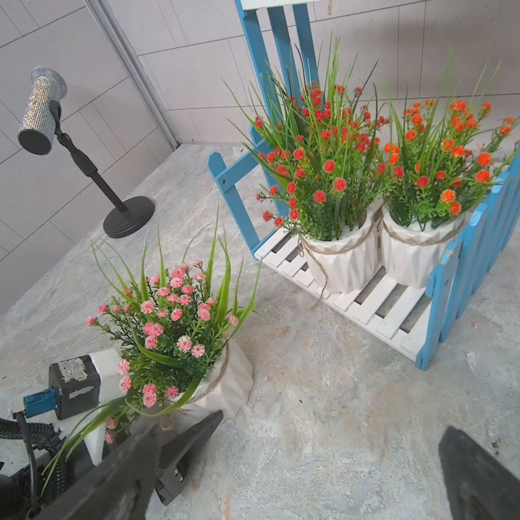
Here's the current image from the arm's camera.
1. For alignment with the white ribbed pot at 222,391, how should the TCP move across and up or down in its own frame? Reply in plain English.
Aligning the claw with the white ribbed pot at 222,391 in the gripper's own frame takes 8.5 cm left and 16.0 cm down.
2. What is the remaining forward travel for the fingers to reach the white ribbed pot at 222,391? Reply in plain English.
Only counting the approach direction, the white ribbed pot at 222,391 is forward of the fingertip plane by 16.5 cm.
